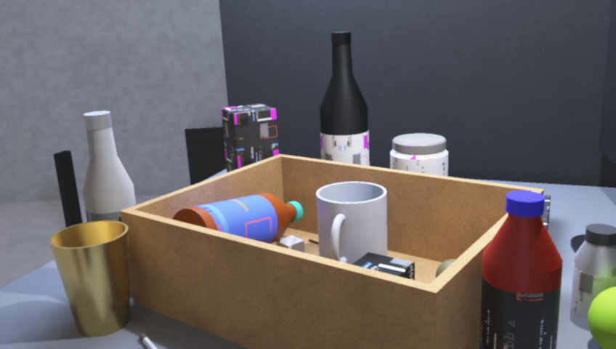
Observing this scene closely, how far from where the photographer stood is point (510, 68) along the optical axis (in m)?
1.082

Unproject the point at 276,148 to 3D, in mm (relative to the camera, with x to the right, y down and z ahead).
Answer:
(-50, -41, 926)

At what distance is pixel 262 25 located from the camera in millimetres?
1244

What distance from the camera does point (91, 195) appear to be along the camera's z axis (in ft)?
2.275

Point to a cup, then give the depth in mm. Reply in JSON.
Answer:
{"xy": [95, 275], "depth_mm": 621}

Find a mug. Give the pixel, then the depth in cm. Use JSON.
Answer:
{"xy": [351, 221], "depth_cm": 71.8}

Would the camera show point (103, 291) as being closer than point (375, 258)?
Yes

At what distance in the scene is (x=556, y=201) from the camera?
1000 mm

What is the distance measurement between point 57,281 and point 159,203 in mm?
201

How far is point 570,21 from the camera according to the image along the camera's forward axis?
1024 mm

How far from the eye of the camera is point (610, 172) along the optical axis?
106.6cm

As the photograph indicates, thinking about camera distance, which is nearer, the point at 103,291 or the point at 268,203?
the point at 103,291

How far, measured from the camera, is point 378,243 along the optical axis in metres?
0.739

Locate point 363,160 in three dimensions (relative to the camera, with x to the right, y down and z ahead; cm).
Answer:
(8.6, -2.2, 90.8)

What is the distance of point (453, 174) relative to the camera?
1176 millimetres

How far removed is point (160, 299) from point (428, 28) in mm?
729

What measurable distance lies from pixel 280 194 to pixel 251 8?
0.511 m

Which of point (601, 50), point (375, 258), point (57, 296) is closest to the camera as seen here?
point (375, 258)

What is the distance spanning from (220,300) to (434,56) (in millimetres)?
709

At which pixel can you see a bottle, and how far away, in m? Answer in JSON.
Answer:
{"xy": [593, 270], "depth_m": 0.593}
